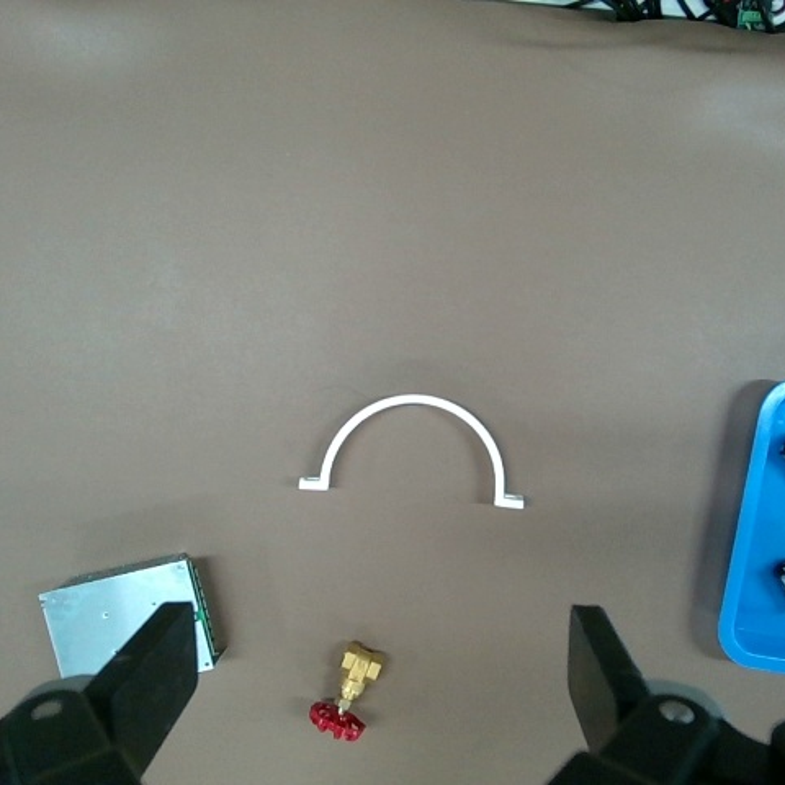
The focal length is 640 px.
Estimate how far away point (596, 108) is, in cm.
57.0
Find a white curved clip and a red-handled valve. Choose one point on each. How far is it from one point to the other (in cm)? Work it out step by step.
White curved clip: at (309, 483), depth ≈ 55.1 cm
Red-handled valve: at (345, 726), depth ≈ 55.1 cm
Difference across the image ≈ 21.6 cm
Depth difference = 55.1 - 55.1 = 0.0 cm
Distance = sqrt(difference across the image^2 + depth difference^2) = sqrt(21.6^2 + 0.0^2) = 21.6 cm
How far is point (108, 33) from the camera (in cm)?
55.5
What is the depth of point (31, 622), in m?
0.57
